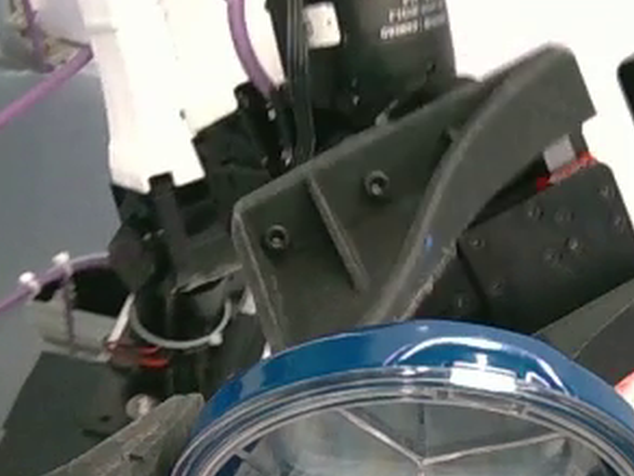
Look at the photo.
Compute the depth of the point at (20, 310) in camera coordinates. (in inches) 23.8 inches.
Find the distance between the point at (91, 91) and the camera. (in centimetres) 79.4 centimetres.
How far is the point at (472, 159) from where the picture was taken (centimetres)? 20.4 centimetres.
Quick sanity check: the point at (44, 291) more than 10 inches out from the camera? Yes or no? Yes.
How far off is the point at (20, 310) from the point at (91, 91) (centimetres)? 25.9 centimetres.
